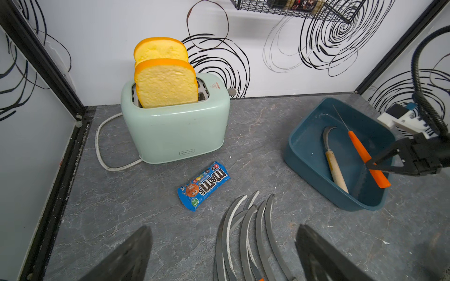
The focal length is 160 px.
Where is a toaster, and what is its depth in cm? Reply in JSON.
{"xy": [178, 132], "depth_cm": 33.0}
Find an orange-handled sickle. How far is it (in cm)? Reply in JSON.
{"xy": [382, 180], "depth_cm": 35.0}
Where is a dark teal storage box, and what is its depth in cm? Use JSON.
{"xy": [380, 138], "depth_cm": 52.6}
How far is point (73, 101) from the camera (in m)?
0.46
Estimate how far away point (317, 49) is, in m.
0.59
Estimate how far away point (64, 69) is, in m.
0.43
